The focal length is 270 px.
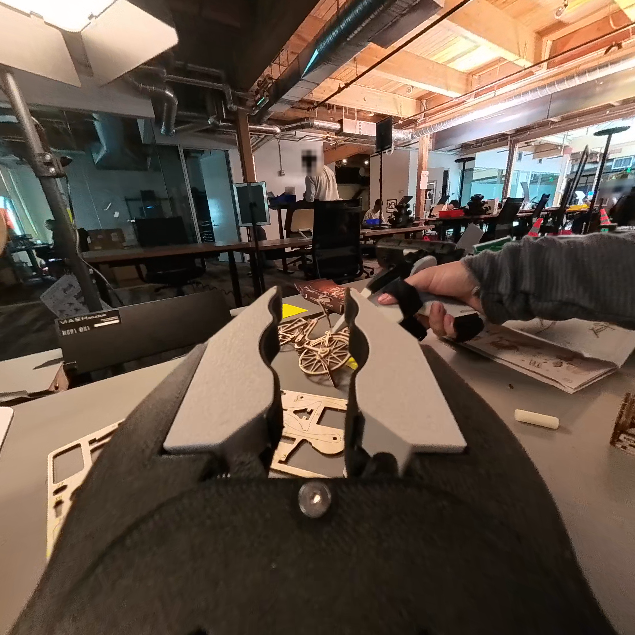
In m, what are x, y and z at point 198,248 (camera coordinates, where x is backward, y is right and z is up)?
(-2.185, -0.972, 0.568)

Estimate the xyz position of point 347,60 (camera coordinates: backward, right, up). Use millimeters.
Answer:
(-3092, 347, 2989)

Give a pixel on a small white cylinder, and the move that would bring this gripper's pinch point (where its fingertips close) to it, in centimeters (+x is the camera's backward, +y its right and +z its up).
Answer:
(536, 419), offset (-6.8, 18.1, -10.0)

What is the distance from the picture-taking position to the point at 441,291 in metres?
0.298

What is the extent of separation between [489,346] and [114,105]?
531.6cm

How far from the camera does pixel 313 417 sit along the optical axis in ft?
0.798

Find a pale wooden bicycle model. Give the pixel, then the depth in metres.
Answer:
(321, 350), 0.327 metres

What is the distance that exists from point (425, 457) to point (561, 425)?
0.247m

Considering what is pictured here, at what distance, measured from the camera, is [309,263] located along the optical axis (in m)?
2.399

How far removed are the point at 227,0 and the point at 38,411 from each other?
473.3 cm

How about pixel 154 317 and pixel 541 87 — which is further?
pixel 541 87

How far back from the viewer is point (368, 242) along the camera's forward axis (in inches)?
156.59

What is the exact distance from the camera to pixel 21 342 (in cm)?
235.7

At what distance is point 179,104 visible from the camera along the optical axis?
4311mm

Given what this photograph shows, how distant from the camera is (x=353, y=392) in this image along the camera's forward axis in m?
0.080

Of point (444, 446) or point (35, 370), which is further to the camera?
point (35, 370)

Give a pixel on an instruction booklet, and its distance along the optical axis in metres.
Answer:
(536,354), 0.315 metres

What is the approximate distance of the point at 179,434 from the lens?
0.065m

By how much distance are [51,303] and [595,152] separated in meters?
7.974

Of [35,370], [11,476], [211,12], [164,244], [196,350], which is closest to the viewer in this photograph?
[196,350]

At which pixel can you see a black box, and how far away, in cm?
(137, 329), 44.6 cm

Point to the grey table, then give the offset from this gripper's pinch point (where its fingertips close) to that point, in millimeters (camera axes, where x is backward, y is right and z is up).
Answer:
(583, 487), offset (-19, 171, -125)

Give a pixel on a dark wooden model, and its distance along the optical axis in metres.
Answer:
(627, 433), 0.190 metres
